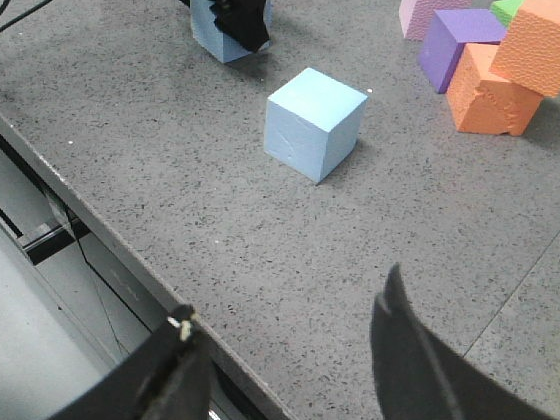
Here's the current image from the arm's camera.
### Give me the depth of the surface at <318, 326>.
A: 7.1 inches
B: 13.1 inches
B: 13.1 inches

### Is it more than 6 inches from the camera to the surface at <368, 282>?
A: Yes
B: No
A: Yes

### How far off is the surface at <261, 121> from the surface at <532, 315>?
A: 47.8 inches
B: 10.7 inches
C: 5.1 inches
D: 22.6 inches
B: 10.7 inches

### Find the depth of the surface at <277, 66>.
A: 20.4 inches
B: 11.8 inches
A: 20.4 inches

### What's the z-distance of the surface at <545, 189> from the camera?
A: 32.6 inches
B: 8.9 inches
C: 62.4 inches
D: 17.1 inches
D: 17.1 inches

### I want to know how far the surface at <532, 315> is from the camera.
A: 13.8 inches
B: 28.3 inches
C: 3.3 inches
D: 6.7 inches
A: 13.8 inches

